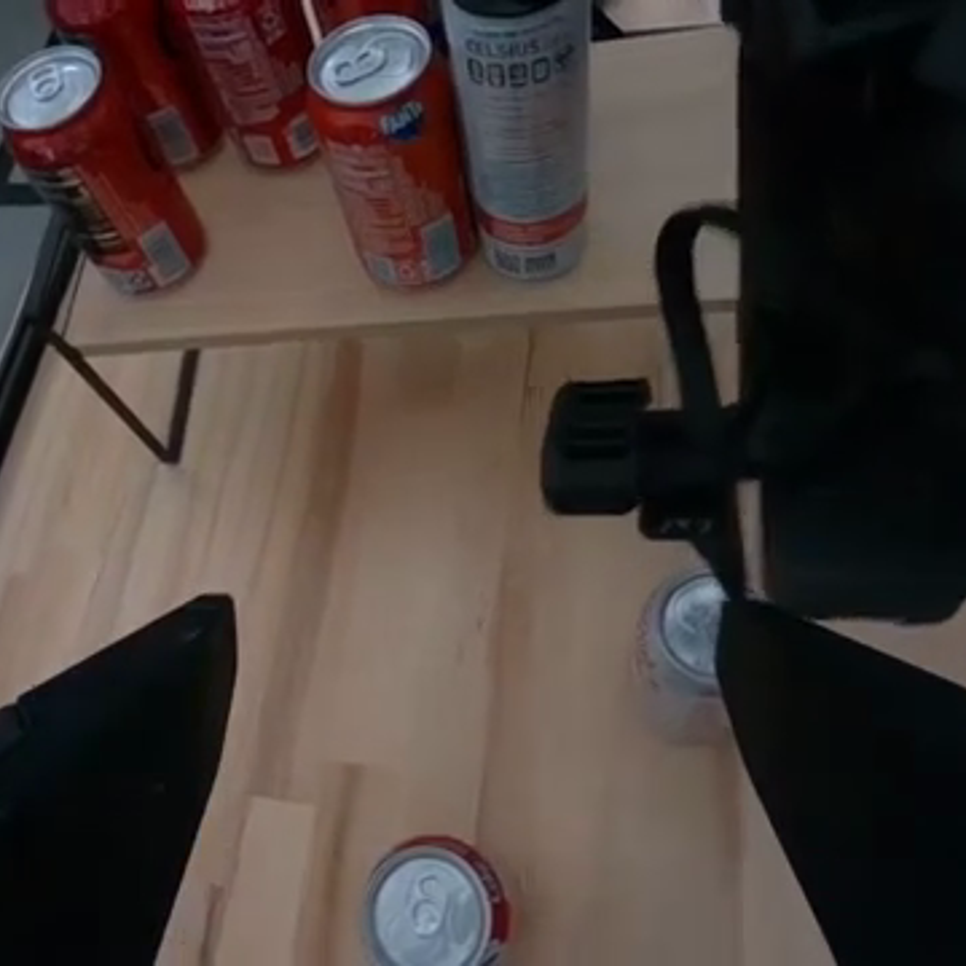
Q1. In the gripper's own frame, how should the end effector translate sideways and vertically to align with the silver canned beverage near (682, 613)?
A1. right 4.5 inches; down 5.1 inches

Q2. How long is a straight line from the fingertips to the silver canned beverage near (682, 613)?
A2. 12.0 inches

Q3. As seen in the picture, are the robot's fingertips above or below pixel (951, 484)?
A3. below

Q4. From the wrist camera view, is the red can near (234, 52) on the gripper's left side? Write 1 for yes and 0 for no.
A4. 1

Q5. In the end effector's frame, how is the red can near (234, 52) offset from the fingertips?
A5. left 3.9 inches; up 4.6 inches; forward 15.7 inches

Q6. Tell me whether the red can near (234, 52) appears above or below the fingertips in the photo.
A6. above

